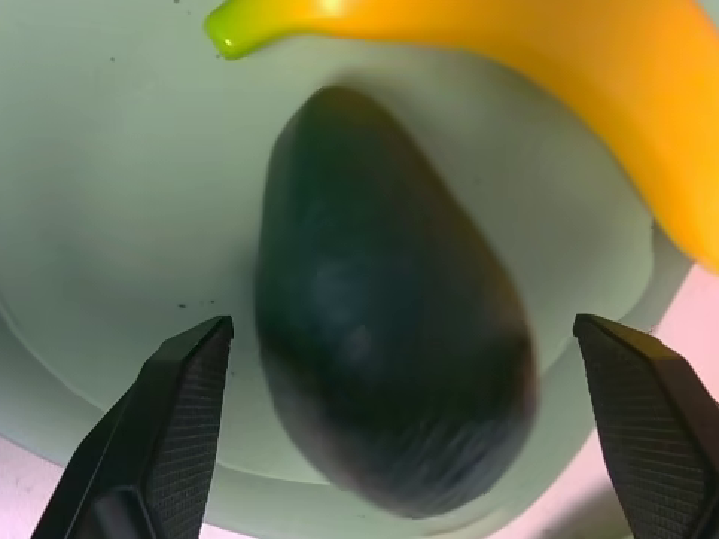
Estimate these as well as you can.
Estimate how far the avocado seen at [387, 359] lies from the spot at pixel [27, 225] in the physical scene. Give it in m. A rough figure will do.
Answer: That's roughly 0.10 meters.
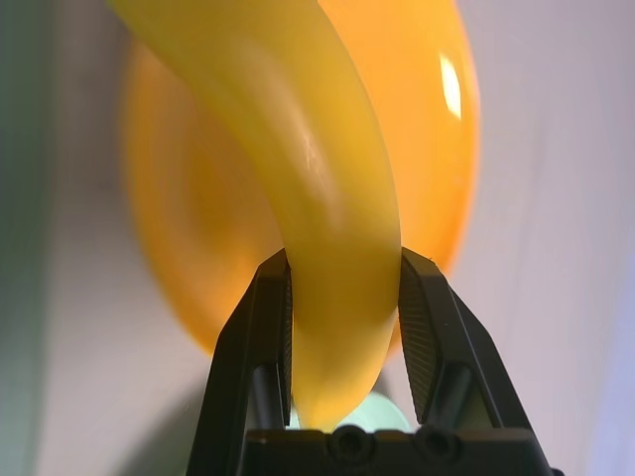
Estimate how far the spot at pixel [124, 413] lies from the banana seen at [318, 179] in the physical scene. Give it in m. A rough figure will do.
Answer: That's roughly 0.10 meters.
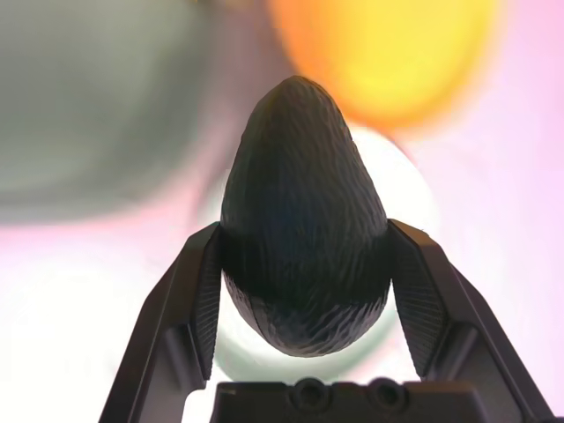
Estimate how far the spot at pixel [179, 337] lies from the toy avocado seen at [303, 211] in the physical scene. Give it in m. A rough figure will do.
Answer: That's roughly 0.05 meters.
